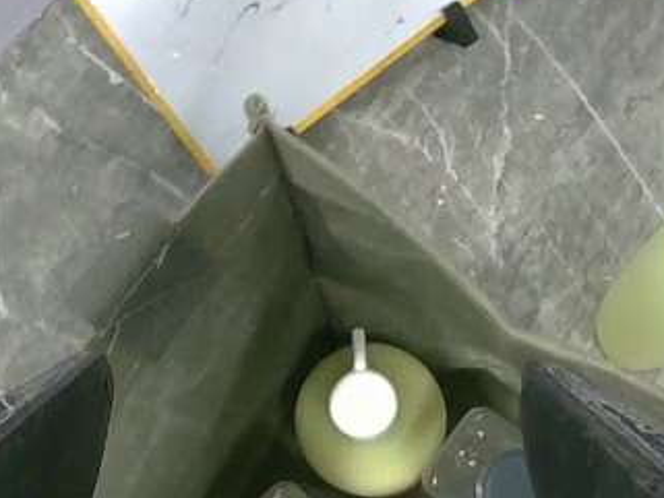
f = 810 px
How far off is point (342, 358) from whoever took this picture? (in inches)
Around 16.1 inches
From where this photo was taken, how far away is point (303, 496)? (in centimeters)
Around 35.1 centimeters
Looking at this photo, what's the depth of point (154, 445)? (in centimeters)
Around 27.8 centimeters
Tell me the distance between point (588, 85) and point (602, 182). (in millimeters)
Around 74 millimeters
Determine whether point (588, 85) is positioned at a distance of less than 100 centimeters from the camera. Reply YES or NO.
YES
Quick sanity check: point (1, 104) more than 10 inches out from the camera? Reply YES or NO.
YES
